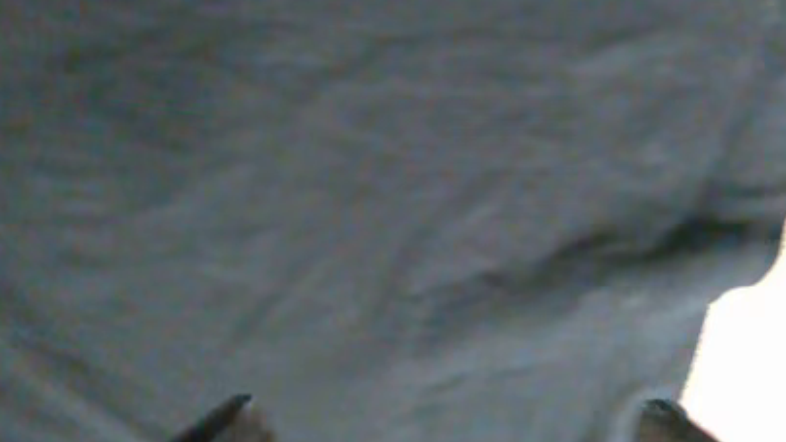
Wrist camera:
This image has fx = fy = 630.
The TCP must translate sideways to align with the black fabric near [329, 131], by 4.5 cm left.
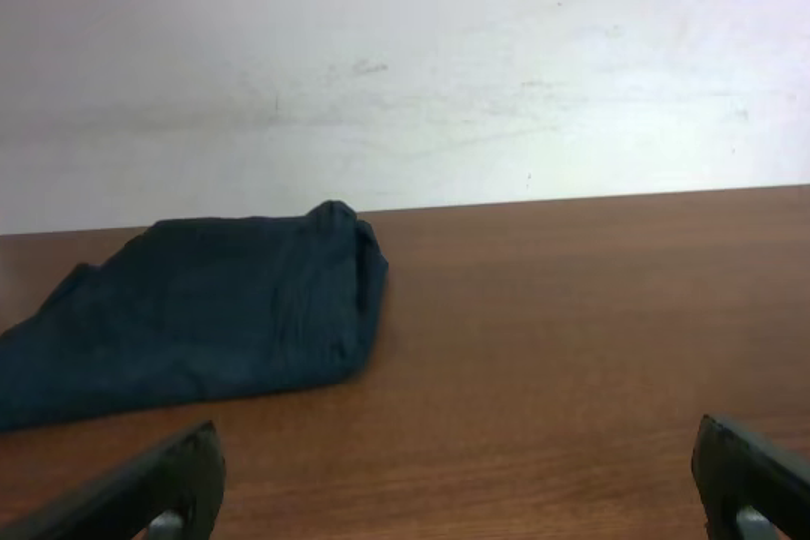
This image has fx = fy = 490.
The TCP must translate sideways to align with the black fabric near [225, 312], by 18.0 cm left.
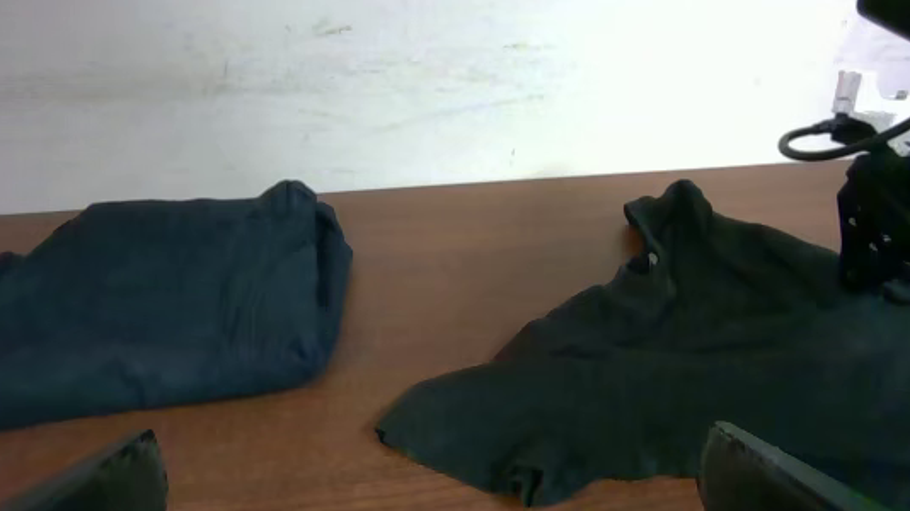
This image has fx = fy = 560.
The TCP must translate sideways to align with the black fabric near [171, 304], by 17.9 cm left.
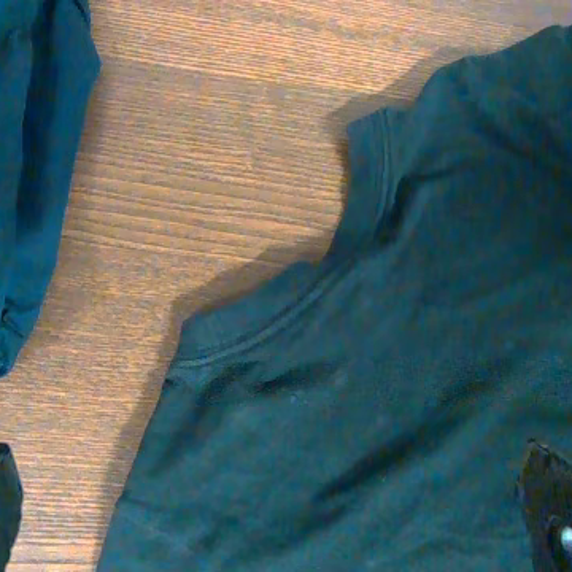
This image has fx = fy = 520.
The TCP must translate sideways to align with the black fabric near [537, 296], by 14.4 cm right.
